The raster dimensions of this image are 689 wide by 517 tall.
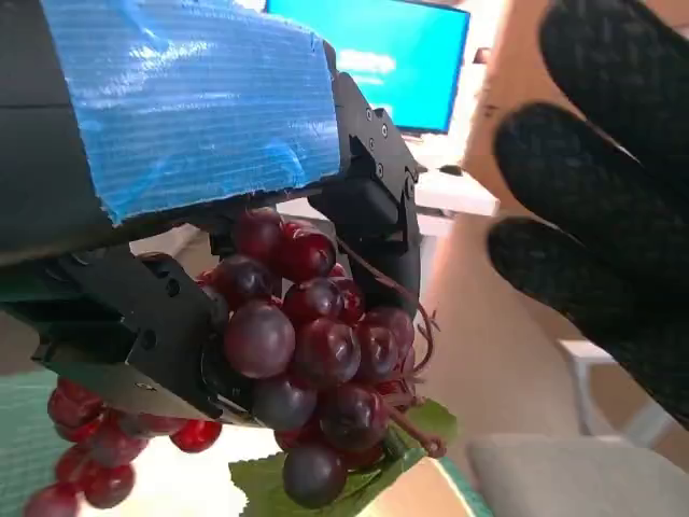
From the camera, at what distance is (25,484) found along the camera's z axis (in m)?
0.29

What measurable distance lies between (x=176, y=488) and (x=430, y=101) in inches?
47.28

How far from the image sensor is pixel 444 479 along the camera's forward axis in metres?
0.28

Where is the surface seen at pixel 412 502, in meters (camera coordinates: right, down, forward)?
(0.049, 0.168, 0.292)

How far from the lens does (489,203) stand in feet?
3.95

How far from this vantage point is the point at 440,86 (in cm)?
121.4

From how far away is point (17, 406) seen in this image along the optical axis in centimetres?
34.9

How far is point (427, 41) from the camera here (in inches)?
45.46

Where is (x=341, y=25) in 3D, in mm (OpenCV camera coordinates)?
(-4, -646, 1149)

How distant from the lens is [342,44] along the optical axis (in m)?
1.18

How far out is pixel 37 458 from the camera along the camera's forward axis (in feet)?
1.02

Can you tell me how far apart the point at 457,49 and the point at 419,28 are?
11.7 centimetres
